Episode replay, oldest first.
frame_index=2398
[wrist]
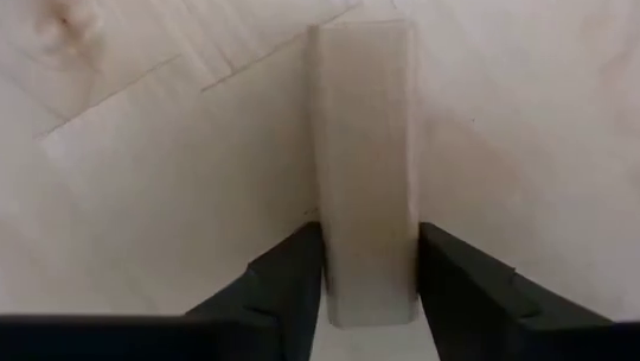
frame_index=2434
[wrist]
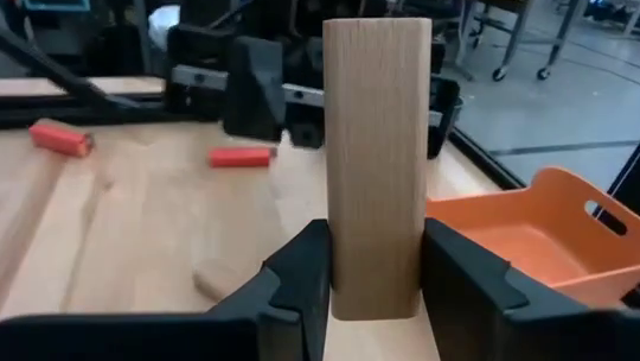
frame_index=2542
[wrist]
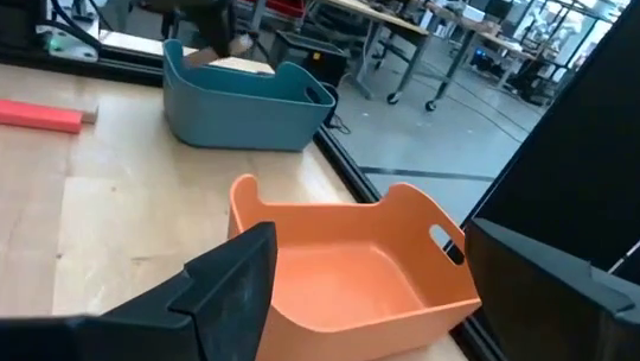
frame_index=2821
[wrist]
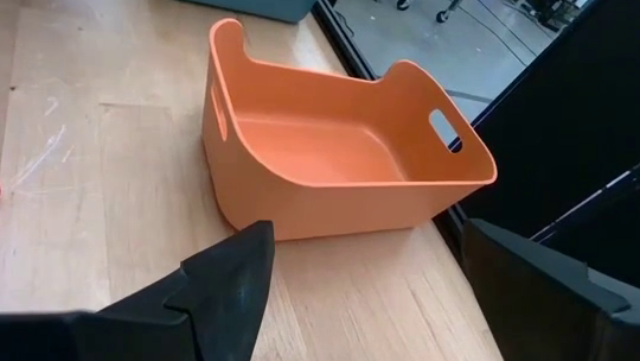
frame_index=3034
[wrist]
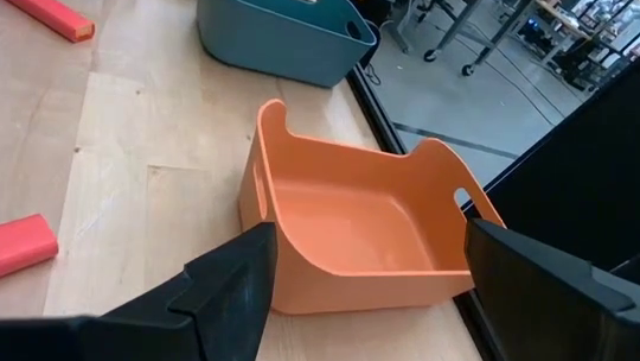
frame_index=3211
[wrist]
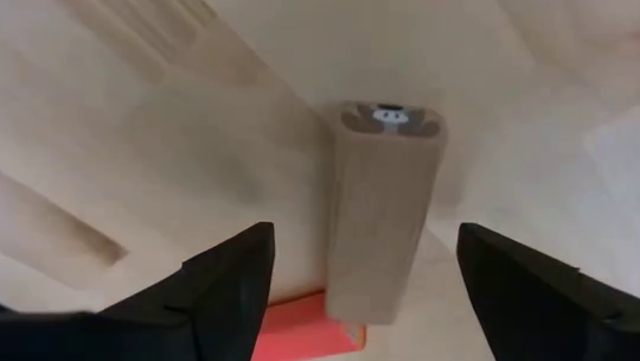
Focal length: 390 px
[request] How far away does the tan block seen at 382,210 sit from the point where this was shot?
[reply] ~9.8 centimeters
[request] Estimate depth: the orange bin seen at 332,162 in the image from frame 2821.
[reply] ~32.6 centimeters
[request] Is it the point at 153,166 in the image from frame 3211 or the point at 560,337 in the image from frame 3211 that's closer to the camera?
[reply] the point at 560,337 in the image from frame 3211
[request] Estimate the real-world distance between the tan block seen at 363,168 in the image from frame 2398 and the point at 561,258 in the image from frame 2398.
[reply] ~6.5 centimeters
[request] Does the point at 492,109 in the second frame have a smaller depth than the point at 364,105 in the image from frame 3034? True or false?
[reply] false
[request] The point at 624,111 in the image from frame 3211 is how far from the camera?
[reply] ~8.4 centimeters
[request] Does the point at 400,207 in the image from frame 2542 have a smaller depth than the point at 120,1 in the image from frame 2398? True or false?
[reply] false
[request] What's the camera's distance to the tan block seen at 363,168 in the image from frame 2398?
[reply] ~8.8 centimeters
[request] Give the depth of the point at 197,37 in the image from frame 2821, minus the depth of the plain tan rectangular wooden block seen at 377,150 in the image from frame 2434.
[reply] 26.9 centimeters
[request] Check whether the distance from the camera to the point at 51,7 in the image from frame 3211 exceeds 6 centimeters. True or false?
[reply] true
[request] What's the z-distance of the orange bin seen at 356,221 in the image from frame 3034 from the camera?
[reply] ~34.8 centimeters
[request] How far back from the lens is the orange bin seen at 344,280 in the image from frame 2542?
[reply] ~35.2 centimeters
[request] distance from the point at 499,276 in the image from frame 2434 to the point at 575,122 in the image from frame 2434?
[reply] ~341.0 centimeters
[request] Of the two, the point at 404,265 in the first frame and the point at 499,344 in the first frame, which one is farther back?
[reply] the point at 404,265 in the first frame
